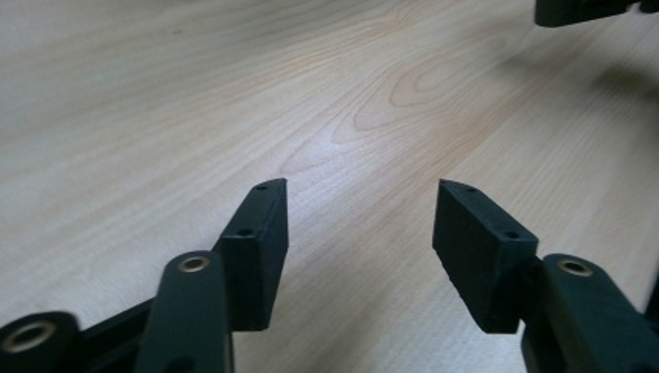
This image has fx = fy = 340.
Of the spot at pixel (36, 173) and the spot at pixel (505, 227), which sits deeper in the scene?
A: the spot at pixel (505, 227)
B: the spot at pixel (36, 173)
Answer:
B: the spot at pixel (36, 173)
Of the spot at pixel (75, 202) and the spot at pixel (477, 120), which sits deeper in the scene?
A: the spot at pixel (477, 120)
B: the spot at pixel (75, 202)
Answer:
A: the spot at pixel (477, 120)
Of the spot at pixel (56, 177) and the spot at pixel (384, 151), which sits deeper in the scene?
A: the spot at pixel (56, 177)
B: the spot at pixel (384, 151)
Answer:
B: the spot at pixel (384, 151)
So how far away from us is the spot at pixel (269, 216) in this picture?
A: 3.2 cm
B: 12.5 cm
C: 5.0 cm
D: 7.9 cm
Answer:
D: 7.9 cm
For the log: distance between the spot at pixel (56, 177) and the spot at pixel (36, 173) in centimetres?
Answer:
0.7 cm.
